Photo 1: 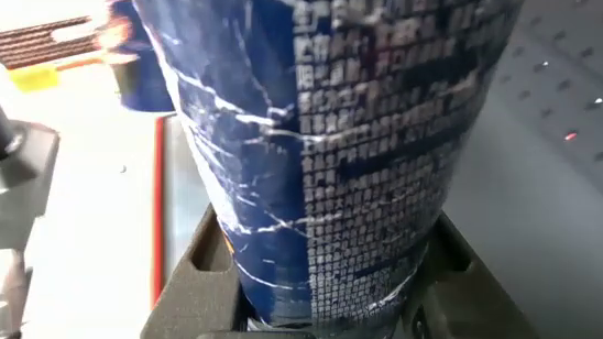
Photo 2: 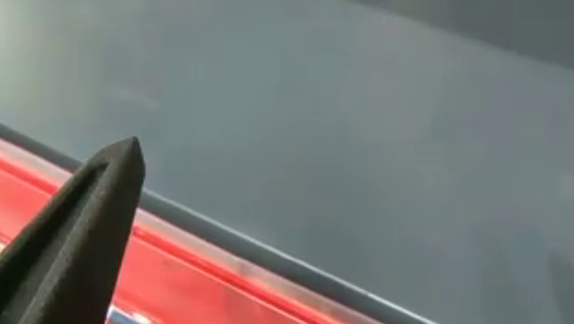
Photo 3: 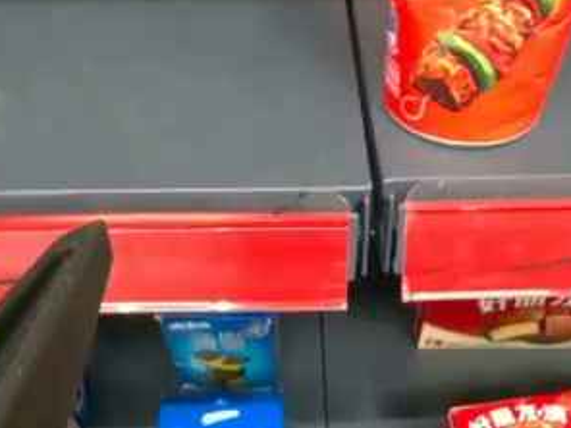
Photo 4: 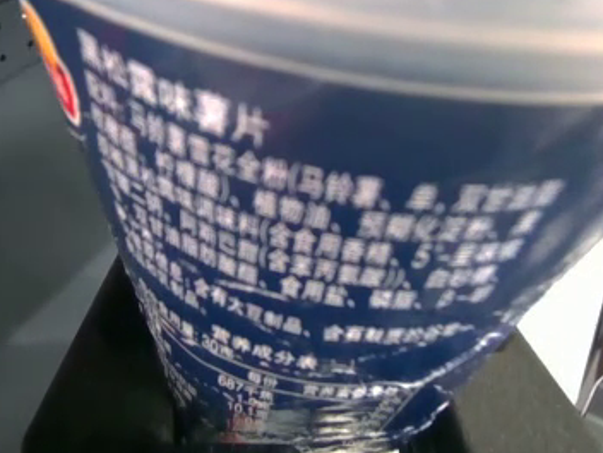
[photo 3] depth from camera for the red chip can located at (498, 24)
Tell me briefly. 22.1 cm, roughly.
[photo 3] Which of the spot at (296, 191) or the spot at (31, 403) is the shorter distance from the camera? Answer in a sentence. The spot at (31, 403) is closer.
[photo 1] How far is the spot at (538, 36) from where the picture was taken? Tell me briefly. Close to 29.4 cm.
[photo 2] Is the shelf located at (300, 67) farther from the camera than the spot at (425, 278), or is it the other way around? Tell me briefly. The shelf located at (300, 67), by depth.
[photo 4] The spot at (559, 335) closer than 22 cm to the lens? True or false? False.
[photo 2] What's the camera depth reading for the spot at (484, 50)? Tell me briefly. Depth: 27.5 cm.
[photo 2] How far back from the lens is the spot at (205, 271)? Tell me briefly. Approximately 21.3 cm.
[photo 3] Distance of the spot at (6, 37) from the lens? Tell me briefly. Approximately 32.2 cm.
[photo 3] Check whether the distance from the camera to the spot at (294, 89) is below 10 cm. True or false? False.
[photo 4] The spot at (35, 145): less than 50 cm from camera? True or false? True.
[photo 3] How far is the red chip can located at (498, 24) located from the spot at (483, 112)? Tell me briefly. 3.6 cm or so.
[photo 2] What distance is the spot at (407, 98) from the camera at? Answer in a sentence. The spot at (407, 98) sits about 25.8 cm away.
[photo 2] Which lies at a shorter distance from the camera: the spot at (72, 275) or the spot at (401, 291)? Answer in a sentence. It looks like the spot at (72, 275) is nearer.
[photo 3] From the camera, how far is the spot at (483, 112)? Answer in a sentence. The camera is 24.6 cm from the spot at (483, 112).
